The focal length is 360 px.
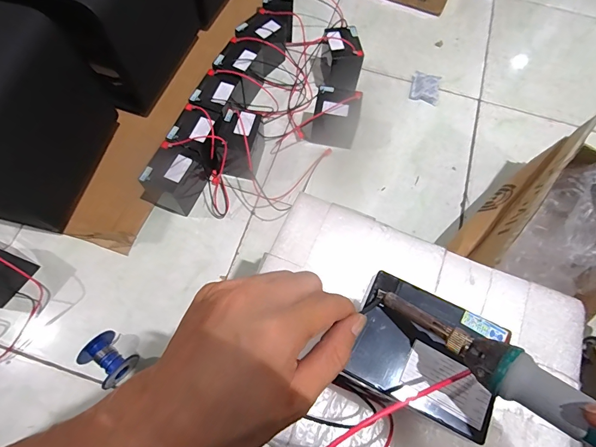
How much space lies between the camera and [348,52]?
0.744m

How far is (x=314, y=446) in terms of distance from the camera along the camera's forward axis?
279mm

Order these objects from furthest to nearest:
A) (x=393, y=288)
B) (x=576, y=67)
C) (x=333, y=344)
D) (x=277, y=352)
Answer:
(x=576, y=67)
(x=393, y=288)
(x=333, y=344)
(x=277, y=352)

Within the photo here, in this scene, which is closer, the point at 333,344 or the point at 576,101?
the point at 333,344

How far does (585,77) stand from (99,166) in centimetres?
112.6

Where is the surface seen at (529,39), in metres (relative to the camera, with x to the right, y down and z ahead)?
(0.578, -0.459, 0.887)

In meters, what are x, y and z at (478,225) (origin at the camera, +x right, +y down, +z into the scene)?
(0.309, 0.004, 0.609)

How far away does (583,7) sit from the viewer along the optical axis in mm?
941

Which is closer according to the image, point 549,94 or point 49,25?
point 49,25

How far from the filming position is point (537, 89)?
0.833m

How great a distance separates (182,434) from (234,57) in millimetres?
717

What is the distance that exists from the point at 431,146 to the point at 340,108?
9.13 inches

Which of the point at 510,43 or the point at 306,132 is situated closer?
the point at 306,132

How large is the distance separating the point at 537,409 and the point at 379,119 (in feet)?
2.311

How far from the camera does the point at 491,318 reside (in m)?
0.317

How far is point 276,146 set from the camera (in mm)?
760

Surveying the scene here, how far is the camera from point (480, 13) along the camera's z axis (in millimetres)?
918

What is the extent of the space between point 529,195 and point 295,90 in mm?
517

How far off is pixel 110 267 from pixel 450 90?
82.0 cm

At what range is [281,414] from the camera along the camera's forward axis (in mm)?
170

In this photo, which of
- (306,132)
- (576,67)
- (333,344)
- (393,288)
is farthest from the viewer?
(576,67)

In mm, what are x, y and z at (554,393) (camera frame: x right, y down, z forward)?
(110, 73, 152)

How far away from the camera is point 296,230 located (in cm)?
34.5
